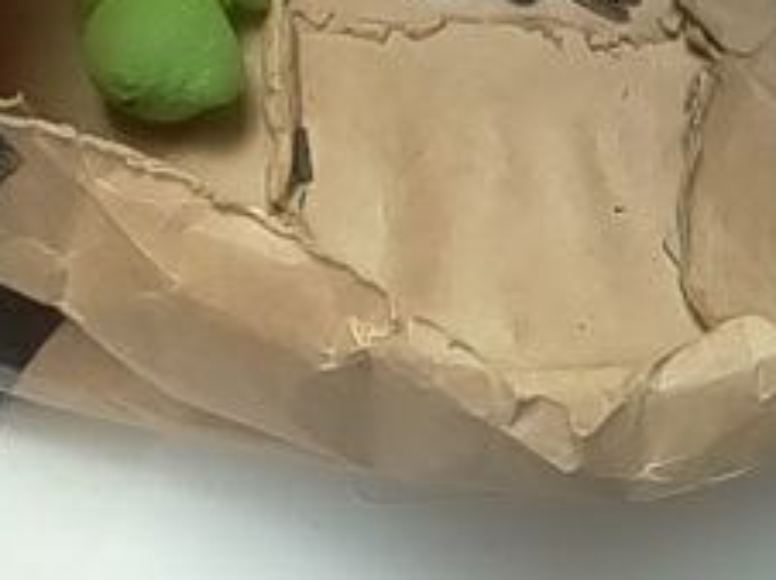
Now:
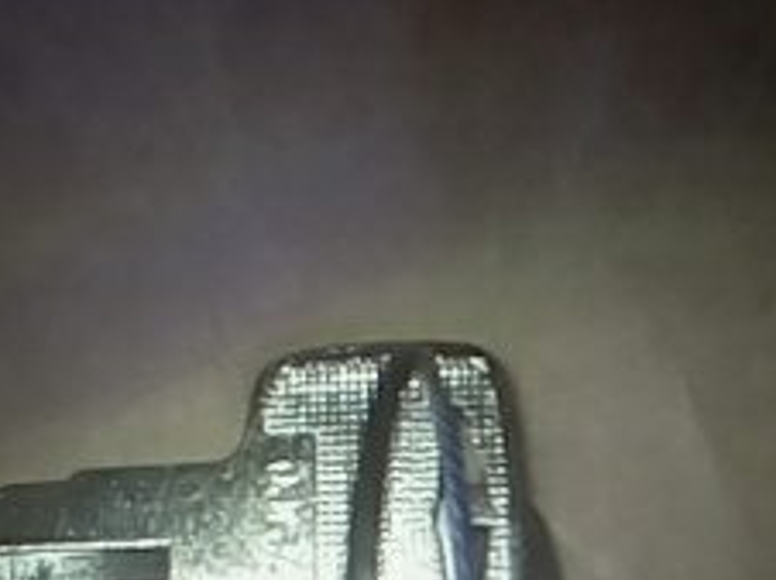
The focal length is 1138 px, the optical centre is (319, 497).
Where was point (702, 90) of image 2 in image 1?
out of view
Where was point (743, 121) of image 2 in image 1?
out of view
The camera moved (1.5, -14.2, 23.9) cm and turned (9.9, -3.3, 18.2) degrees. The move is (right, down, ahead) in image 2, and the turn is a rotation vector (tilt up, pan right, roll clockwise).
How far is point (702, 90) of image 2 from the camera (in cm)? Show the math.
Match in image 1: out of view, so can't triangulate
Depth by eye ≈ 7.5 cm
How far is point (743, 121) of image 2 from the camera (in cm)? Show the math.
Match in image 1: out of view, so can't triangulate
Depth by eye ≈ 7.6 cm
